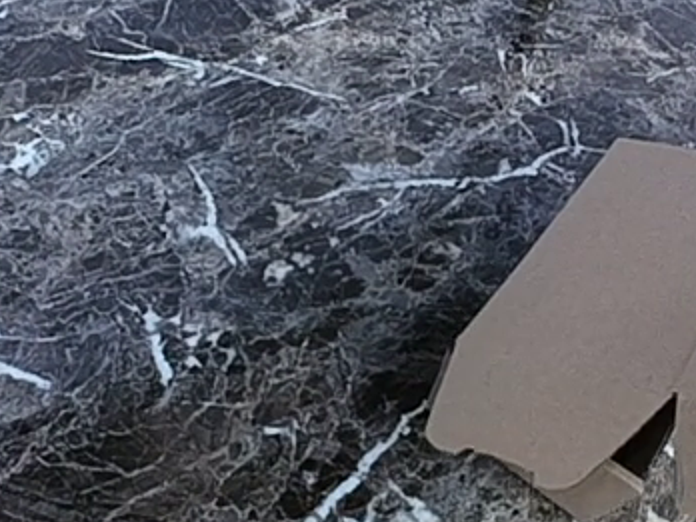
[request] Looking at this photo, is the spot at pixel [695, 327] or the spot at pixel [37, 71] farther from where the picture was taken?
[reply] the spot at pixel [37, 71]
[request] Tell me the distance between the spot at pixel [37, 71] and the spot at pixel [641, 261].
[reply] around 36.5 cm
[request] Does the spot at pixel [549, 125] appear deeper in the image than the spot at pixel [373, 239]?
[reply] yes
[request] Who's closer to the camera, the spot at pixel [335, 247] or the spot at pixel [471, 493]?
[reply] the spot at pixel [471, 493]
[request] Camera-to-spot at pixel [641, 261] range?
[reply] around 26.6 cm
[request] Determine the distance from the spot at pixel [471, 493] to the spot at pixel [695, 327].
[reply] around 12.4 cm
